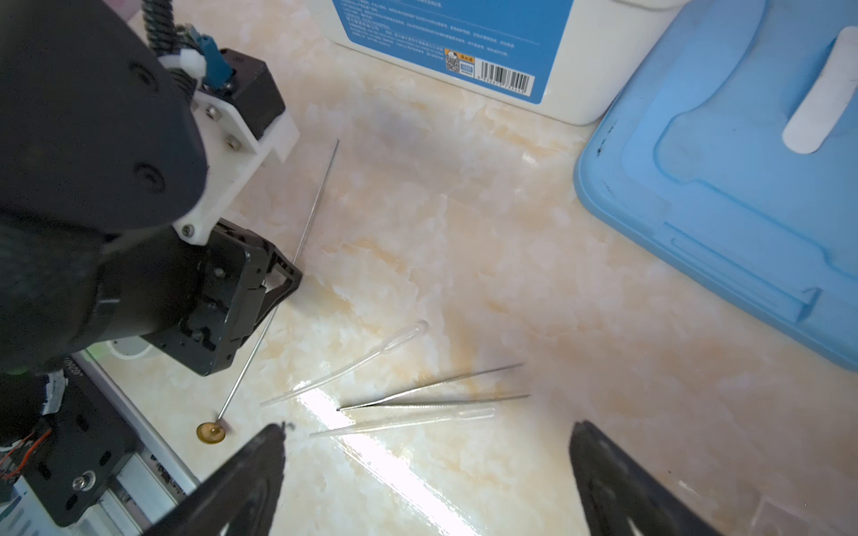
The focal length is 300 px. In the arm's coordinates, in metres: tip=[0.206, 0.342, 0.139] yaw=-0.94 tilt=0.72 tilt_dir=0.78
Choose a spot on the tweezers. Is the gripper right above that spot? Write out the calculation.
Tweezers: pixel (411, 391)
Where the gripper would land: (446, 388)
Offset right in the image: about -0.026 m
Offset up in the image: about -0.001 m
Image right, in the arm's axes = (cos(yaw), sin(yaw)) = (cos(-0.94), sin(-0.94)) = (0.590, -0.808)
Image up, in the arm's axes = (-sin(yaw), cos(yaw)) = (0.808, 0.590)
Move = offset right * image right + offset up * image up = -0.026 * (0.590, -0.808) + (-0.001) * (0.808, 0.590) = (-0.016, 0.020) m
Target = tip + move = (0.206, 0.342) + (-0.016, 0.020) = (0.190, 0.362) m
Length of the move = sqrt((-0.016)^2 + 0.020^2) = 0.026 m
Lined up (within 0.02 m)? 0.026 >= 0.02, so no
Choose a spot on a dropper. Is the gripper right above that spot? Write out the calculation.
Dropper: pixel (390, 345)
Where the gripper would land: (446, 388)
Offset right in the image: about -0.043 m
Offset up in the image: about 0.029 m
Image right, in the arm's axes = (cos(yaw), sin(yaw)) = (cos(-0.94), sin(-0.94)) = (0.590, -0.808)
Image up, in the arm's axes = (-sin(yaw), cos(yaw)) = (0.808, 0.590)
Move = offset right * image right + offset up * image up = -0.043 * (0.590, -0.808) + 0.029 * (0.808, 0.590) = (-0.002, 0.052) m
Target = tip + move = (0.206, 0.342) + (-0.002, 0.052) = (0.204, 0.394) m
Length of the move = sqrt((-0.002)^2 + 0.052^2) = 0.052 m
Lined up (within 0.02 m)? 0.052 >= 0.02, so no
